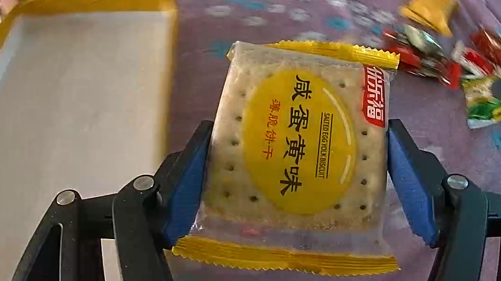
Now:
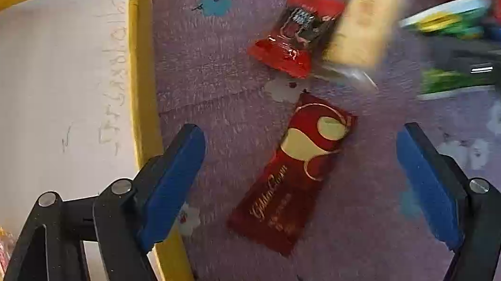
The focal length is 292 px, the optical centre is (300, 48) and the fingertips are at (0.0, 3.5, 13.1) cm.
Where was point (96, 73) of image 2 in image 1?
[130, 81]
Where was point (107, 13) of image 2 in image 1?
[146, 39]
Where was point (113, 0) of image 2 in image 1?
[153, 31]
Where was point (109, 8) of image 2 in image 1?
[149, 36]
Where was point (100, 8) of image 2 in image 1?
[141, 34]
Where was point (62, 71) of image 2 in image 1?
[102, 74]
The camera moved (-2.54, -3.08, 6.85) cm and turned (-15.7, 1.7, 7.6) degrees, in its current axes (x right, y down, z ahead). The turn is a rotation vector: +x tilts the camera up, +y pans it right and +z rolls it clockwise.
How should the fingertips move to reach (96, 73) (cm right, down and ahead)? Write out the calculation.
Match in image 1: (130, 81)
Lens distortion: too large to triangulate
Depth by eye ≈ 15.8 cm
Right of the camera ≈ -13.4 cm
Down from the camera ≈ 1.6 cm
From the fingertips = (right, down, depth) - fingertips = (-13.4, 1.6, 15.8) - (0.0, 3.5, 13.1) = (-13.4, -1.9, 2.7) cm
If I closed now, would that point be between the fingertips? no
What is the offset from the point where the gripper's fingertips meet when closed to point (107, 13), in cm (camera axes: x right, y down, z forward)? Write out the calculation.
Match in image 1: (146, 39)
Lens distortion: too large to triangulate
Depth by eye ≈ 18.3 cm
Right of the camera ≈ -14.5 cm
Down from the camera ≈ -2.6 cm
From the fingertips = (right, down, depth) - fingertips = (-14.5, -2.6, 18.3) - (0.0, 3.5, 13.1) = (-14.5, -6.1, 5.2) cm
If I closed now, would that point be between the fingertips? no
